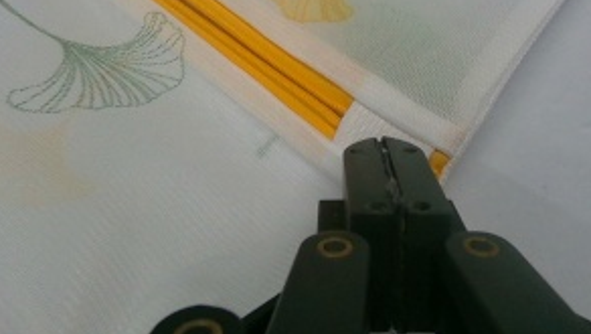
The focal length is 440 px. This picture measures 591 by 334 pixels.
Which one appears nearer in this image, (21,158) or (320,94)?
(320,94)

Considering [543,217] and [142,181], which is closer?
[543,217]

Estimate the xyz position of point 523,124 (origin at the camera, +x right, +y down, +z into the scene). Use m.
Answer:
(0.057, -0.011, 0.105)

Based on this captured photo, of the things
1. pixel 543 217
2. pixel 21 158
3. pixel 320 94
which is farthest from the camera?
pixel 21 158

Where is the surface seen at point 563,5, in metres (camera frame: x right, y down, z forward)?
(0.073, -0.044, 0.111)

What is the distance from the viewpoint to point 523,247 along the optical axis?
0.097 meters

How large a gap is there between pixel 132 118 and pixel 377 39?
0.075 metres

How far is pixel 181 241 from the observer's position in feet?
0.390

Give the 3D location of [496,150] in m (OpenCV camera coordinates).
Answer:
(0.050, -0.004, 0.105)

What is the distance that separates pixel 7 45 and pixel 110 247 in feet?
0.283

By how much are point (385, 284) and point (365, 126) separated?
0.045 metres

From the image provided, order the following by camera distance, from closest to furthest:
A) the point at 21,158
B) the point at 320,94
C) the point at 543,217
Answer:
the point at 543,217 → the point at 320,94 → the point at 21,158

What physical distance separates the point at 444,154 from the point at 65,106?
0.114 meters

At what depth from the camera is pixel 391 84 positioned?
0.380ft

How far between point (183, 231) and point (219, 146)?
0.080 ft

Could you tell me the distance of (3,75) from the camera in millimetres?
154

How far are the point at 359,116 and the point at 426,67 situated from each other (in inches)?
0.96

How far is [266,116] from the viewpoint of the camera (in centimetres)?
12.3

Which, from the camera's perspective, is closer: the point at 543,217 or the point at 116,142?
the point at 543,217

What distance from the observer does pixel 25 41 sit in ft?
0.512

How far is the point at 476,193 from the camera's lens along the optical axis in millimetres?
103

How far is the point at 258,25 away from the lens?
133 mm

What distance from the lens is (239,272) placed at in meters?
0.111
